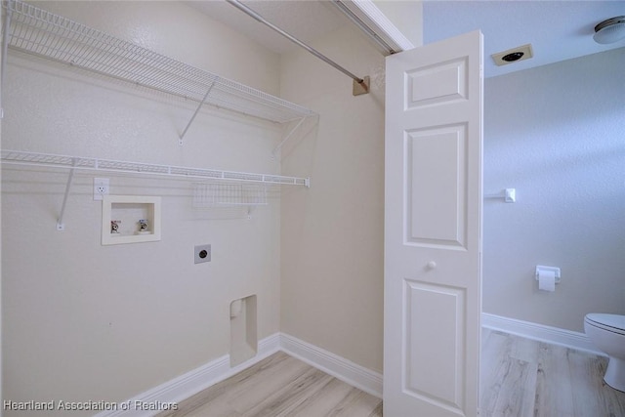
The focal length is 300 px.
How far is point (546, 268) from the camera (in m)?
2.520
